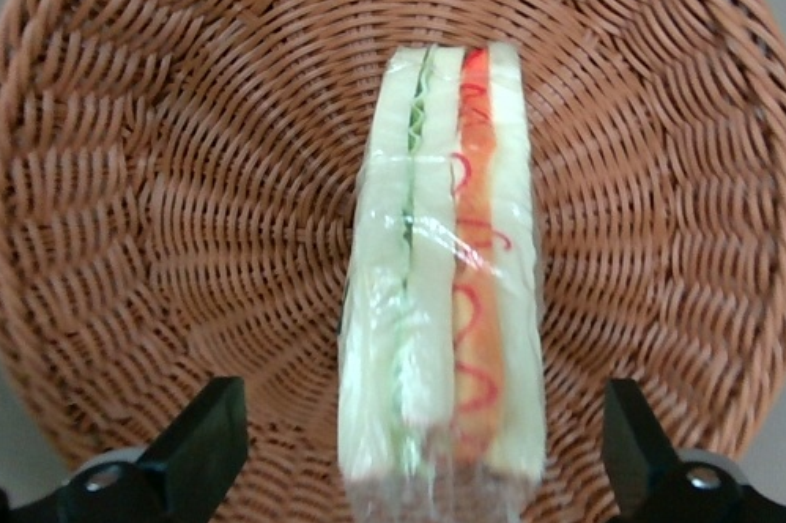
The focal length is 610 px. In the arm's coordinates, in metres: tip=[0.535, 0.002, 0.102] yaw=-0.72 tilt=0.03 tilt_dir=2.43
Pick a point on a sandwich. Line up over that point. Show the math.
Sandwich: pixel (441, 287)
Spot straight below the gripper: (429, 388)
Gap right in the picture ≈ 0.004 m
Gap up in the picture ≈ 0.029 m
Picture right, in the arm's axes = (cos(yaw), sin(yaw)) = (cos(-0.72), sin(-0.72)) = (0.752, -0.659)
Picture up, in the arm's axes = (-sin(yaw), cos(yaw)) = (0.659, 0.752)
Move = gap right × picture right + gap up × picture up = 0.004 × (0.752, -0.659) + 0.029 × (0.659, 0.752) = (0.022, 0.019) m
Target = tip + move = (0.535, 0.002) + (0.022, 0.019) = (0.557, 0.021) m
Distance to move = √(0.022² + 0.019²) = 0.029 m
Lined up already (within 0.02 m)? 0.029 ≥ 0.02, so no
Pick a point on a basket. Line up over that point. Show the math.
Basket: pixel (172, 123)
Spot straight below the gripper: (429, 388)
Gap right in the picture ≈ -0.112 m
Gap up in the picture ≈ 0.067 m
Picture right, in the arm's axes = (cos(yaw), sin(yaw)) = (cos(-0.72), sin(-0.72)) = (0.752, -0.659)
Picture up, in the arm's axes = (-sin(yaw), cos(yaw)) = (0.659, 0.752)
Move = gap right × picture right + gap up × picture up = -0.112 × (0.752, -0.659) + 0.067 × (0.659, 0.752) = (-0.040, 0.124) m
Target = tip + move = (0.535, 0.002) + (-0.040, 0.124) = (0.495, 0.126) m
Distance to move = √((-0.040)² + 0.124²) = 0.130 m
Lined up already (within 0.02 m)? 0.130 ≥ 0.02, so no
